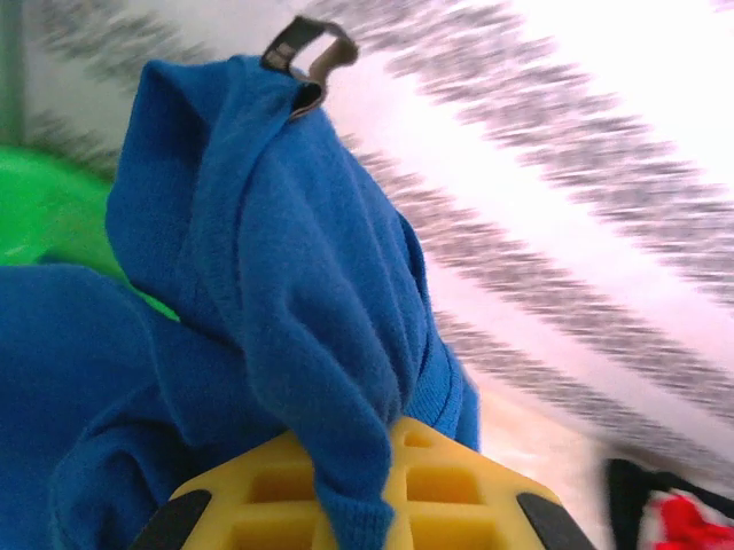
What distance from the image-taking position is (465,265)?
44.4cm

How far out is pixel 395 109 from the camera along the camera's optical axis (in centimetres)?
32.4

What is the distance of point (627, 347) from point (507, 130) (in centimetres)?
33.5

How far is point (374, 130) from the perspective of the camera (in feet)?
1.114

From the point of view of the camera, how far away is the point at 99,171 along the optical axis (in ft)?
1.356

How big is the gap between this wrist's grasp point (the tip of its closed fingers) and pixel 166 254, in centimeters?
5.9

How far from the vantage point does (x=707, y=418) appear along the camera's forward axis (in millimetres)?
617

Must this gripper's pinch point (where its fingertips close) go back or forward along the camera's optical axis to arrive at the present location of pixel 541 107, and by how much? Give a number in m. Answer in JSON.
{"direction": "forward", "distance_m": 0.211}

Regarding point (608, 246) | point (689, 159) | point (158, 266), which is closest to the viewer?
point (158, 266)

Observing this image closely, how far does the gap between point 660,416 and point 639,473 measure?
0.100 meters

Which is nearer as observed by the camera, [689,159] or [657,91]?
[657,91]

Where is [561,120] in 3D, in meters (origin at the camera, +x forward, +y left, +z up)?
(0.311, -0.140, 0.110)

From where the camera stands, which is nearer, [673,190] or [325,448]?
[325,448]

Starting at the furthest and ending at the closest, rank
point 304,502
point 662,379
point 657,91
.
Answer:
point 662,379, point 657,91, point 304,502

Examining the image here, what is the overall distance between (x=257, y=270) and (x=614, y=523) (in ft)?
2.539

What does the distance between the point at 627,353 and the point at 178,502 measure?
0.575 meters

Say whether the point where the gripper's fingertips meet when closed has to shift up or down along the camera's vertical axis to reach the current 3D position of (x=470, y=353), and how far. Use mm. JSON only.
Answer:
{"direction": "down", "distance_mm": 61}

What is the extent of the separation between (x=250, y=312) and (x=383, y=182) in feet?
1.062

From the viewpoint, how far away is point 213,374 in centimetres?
9.4

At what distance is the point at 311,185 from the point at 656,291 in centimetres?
46.1

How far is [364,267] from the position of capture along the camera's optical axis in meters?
0.083

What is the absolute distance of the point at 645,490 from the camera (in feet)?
2.113

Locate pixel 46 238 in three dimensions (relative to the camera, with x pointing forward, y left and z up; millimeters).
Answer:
(405, 284, 36)

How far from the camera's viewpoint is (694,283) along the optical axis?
416 millimetres

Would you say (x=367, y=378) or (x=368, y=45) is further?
(x=368, y=45)

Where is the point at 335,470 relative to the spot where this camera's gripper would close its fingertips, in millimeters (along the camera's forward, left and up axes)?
(-26, 4, 5)

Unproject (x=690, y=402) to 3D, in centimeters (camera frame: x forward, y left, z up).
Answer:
(59.0, -43.8, -16.4)
